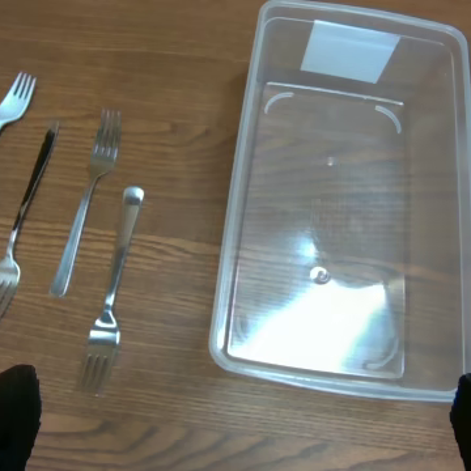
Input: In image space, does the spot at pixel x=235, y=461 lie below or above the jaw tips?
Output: below
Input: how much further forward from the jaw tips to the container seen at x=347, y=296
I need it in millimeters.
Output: 256 millimeters
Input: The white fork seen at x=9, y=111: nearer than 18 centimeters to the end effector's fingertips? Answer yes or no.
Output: no
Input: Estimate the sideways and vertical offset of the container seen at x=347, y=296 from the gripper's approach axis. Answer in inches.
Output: 3.6 inches to the right, then 5.8 inches down
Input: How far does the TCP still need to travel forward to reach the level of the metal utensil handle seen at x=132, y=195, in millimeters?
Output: 310 millimeters
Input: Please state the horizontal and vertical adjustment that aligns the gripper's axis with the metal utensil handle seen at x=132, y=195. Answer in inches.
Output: 4.4 inches to the left, then 2.8 inches down
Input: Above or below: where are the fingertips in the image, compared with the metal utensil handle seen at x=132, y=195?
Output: below
